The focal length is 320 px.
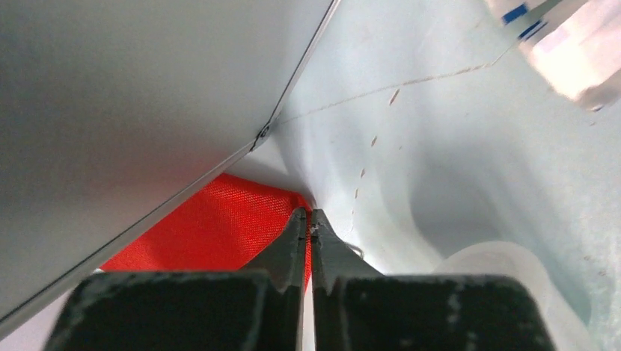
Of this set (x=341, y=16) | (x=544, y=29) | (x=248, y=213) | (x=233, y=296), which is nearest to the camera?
(x=233, y=296)

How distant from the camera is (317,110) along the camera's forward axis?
0.429 feet

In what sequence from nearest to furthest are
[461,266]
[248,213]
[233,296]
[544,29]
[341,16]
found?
[233,296], [544,29], [341,16], [461,266], [248,213]

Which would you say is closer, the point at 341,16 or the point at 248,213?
the point at 341,16

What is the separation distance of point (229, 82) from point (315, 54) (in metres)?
0.05

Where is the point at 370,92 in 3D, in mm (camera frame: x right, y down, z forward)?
(22, -31, 119)

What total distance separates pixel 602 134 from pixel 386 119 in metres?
0.07

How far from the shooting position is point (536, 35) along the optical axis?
8.3 centimetres

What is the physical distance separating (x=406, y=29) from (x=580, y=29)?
45 millimetres

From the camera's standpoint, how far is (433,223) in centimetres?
13.4

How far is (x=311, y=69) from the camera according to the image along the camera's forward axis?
12.3cm

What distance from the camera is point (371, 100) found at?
0.12 metres

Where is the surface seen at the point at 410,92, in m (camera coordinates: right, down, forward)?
(0.035, -0.029, 0.113)

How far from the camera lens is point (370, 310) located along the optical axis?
1.26 inches

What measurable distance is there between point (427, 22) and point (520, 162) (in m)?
0.06

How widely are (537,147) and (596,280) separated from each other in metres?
0.06

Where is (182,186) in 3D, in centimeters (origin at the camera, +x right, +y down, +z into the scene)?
(-3.9, 0.3, 9.8)

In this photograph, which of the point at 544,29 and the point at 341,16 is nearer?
the point at 544,29

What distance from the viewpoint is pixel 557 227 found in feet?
0.38

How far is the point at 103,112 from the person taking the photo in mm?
50

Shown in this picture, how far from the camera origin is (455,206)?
12.7 cm

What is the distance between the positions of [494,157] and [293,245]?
0.251 feet

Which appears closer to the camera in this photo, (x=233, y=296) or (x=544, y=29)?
(x=233, y=296)
